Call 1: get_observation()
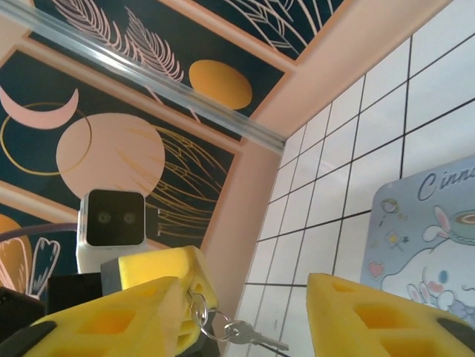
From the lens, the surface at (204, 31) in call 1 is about 64 cm away.
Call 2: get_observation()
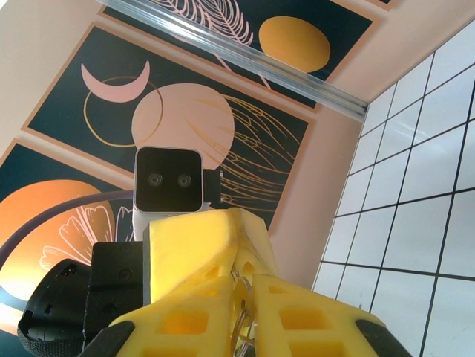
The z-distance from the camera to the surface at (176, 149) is 19 cm.
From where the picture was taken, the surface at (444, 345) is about 28 cm away.
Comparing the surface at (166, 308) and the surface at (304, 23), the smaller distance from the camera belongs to the surface at (166, 308).
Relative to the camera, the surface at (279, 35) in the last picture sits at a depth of 68 cm.
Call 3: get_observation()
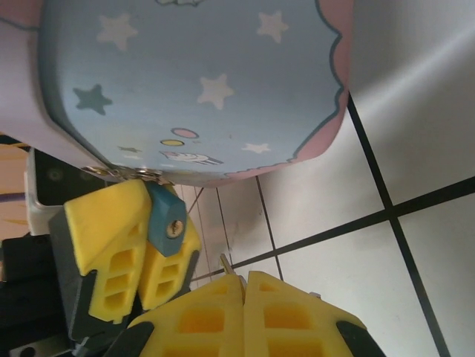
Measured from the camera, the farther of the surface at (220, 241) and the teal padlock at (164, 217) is the surface at (220, 241).
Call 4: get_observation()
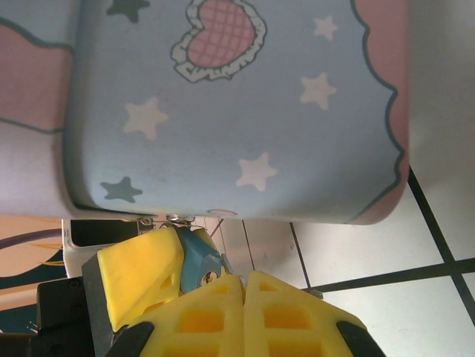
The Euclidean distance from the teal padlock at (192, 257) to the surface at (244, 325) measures 5 cm.
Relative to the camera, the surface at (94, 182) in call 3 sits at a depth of 19 cm.
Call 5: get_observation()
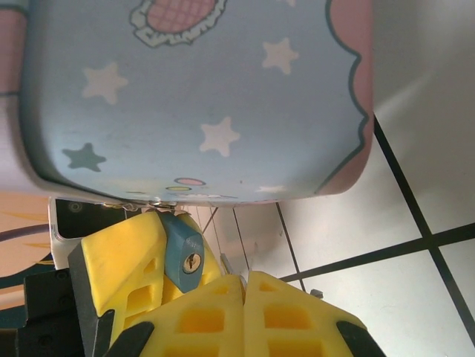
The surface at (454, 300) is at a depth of 9 cm.
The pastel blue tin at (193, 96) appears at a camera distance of 5 cm.
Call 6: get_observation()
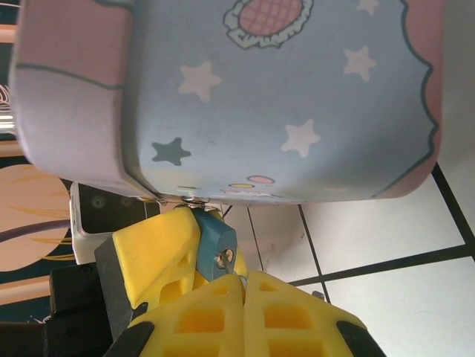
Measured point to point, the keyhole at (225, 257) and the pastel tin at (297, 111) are 7 cm apart.
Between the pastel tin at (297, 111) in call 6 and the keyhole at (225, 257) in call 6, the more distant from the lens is the keyhole.
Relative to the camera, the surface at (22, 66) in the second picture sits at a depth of 70 cm.
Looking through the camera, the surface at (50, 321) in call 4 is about 14 cm away.
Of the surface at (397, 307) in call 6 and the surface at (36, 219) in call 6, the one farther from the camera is the surface at (36, 219) in call 6.
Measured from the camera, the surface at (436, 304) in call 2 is 31 cm away.
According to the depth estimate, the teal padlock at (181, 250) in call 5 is 11 cm from the camera.
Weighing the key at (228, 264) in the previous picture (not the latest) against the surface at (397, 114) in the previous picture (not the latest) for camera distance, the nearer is the surface at (397, 114) in the previous picture (not the latest).
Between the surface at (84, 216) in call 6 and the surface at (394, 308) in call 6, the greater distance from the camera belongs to the surface at (84, 216) in call 6.
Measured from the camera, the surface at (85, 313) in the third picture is 12 cm away.
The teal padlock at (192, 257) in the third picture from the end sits 11 cm from the camera.
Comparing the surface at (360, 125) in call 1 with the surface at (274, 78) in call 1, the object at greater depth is the surface at (274, 78) in call 1.
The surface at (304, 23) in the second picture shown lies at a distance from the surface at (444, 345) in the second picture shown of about 61 cm.
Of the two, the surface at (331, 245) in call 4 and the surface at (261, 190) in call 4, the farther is the surface at (331, 245) in call 4.
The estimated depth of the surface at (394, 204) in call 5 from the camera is 11 cm.
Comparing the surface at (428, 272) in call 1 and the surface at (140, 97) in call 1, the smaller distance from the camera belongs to the surface at (428, 272) in call 1.
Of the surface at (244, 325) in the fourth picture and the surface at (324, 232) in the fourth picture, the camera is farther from the surface at (324, 232) in the fourth picture.
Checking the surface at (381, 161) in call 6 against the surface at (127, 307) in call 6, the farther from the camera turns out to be the surface at (127, 307) in call 6.
